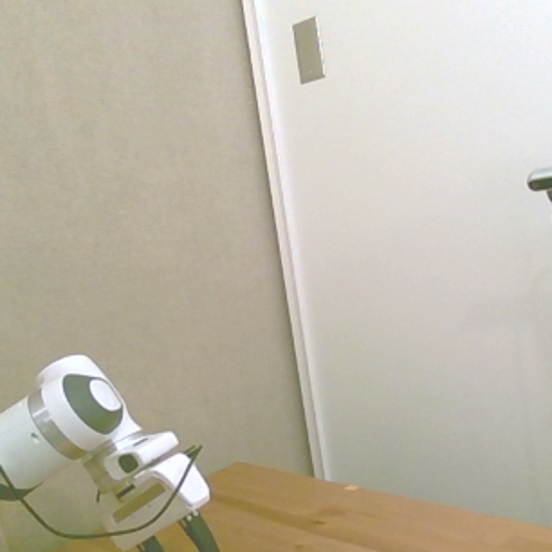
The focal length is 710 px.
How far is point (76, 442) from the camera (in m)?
0.82
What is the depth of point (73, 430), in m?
0.81
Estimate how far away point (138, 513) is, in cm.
93.1
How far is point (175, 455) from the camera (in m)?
0.89
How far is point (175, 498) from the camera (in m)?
0.88
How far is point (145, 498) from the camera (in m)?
0.92
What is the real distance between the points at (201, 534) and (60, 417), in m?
0.23
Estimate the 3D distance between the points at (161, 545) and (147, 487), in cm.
10.8
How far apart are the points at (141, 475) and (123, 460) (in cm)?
2.8
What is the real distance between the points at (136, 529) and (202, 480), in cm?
13.6
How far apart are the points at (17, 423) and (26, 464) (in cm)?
4.8
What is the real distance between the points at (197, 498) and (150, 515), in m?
0.09
